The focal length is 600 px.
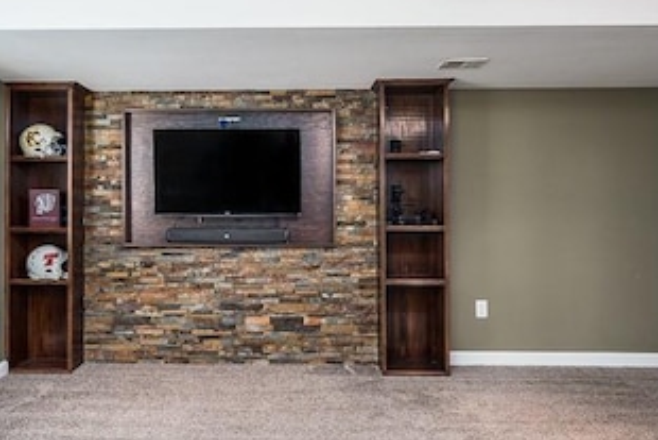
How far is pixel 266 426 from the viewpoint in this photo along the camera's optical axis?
3.27 m

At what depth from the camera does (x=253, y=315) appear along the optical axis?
4.63 meters

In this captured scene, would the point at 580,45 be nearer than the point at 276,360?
Yes

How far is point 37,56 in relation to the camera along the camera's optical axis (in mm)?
3471

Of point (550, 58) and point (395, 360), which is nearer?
point (550, 58)

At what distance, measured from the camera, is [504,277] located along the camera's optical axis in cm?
474

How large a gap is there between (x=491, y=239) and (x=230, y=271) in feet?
6.60

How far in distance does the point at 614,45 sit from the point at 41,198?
152 inches

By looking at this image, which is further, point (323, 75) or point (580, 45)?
point (323, 75)

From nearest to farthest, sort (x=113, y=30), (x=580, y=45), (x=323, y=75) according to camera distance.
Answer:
1. (x=113, y=30)
2. (x=580, y=45)
3. (x=323, y=75)

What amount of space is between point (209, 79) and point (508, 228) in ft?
8.22

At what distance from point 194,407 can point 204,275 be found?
4.19ft

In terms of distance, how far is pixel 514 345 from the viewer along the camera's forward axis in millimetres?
4728

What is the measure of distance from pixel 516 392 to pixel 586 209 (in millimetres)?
1593

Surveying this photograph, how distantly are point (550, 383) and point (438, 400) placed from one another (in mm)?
919

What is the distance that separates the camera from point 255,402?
3.68 metres

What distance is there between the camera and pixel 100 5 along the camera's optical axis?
117 inches

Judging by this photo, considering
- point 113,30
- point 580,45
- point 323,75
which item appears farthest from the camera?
point 323,75

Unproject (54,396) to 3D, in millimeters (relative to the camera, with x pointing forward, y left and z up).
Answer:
(3643, 1744, -1112)

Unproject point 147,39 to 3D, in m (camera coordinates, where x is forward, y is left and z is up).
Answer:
(3.18, 0.99, 0.97)

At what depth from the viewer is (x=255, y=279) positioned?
15.2 feet

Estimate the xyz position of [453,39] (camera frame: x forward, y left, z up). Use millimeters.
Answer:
(3370, -656, 981)

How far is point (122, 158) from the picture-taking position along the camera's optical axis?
4510 millimetres
